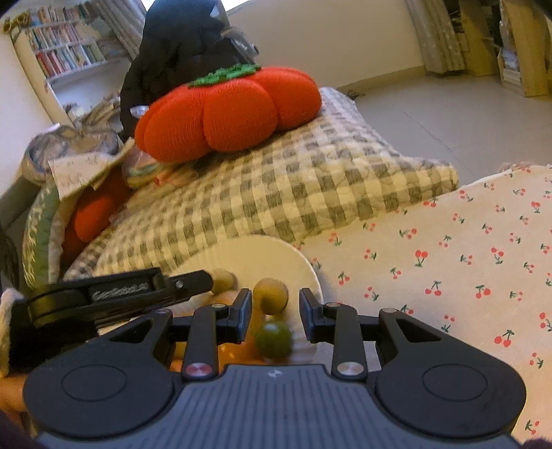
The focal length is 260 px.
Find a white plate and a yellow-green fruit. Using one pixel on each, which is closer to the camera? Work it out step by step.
White plate: pixel (254, 258), depth ≈ 24.7 cm
Yellow-green fruit: pixel (271, 296), depth ≈ 19.7 cm
Depths: 19.7 < 24.7
Closer to the camera: yellow-green fruit
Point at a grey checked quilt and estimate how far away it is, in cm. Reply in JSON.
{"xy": [330, 172], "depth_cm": 27.0}
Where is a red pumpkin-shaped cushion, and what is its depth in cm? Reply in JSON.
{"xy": [230, 110], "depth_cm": 34.0}
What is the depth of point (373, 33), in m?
1.451
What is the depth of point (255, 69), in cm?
41.1
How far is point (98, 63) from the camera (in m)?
1.237
